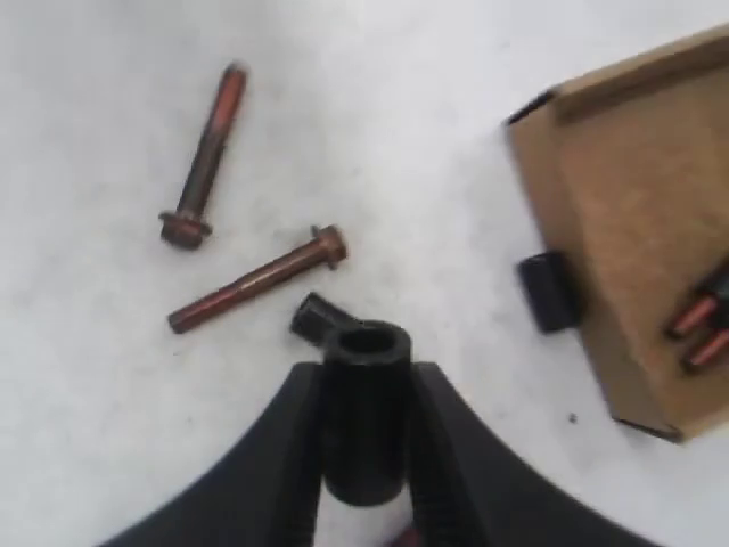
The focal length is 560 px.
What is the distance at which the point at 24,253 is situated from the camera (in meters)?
0.210

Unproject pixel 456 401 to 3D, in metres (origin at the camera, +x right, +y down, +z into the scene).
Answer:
(0.016, 0.027, 0.098)

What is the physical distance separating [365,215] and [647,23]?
0.174 m

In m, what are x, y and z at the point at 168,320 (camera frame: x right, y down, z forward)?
(-0.076, 0.028, 0.216)

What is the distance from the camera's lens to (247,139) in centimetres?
23.0

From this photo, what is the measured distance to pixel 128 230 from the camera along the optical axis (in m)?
0.218

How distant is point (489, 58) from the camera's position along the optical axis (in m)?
0.257

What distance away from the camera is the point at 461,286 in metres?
0.249

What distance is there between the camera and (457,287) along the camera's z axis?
0.249 metres

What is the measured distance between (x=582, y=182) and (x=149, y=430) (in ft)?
0.707

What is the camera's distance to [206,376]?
222 millimetres

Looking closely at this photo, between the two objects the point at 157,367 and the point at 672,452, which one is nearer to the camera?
the point at 157,367

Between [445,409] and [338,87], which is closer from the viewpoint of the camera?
[445,409]

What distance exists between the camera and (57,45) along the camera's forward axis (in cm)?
21.4

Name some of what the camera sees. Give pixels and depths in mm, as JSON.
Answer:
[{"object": "cardboard box", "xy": [616, 205], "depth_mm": 267}, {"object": "white table", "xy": [91, 376], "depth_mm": 213}, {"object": "loose bolt", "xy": [257, 278], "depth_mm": 219}]

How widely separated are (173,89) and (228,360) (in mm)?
110

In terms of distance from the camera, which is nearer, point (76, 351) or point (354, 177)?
point (76, 351)

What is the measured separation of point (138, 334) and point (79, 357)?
0.87 inches
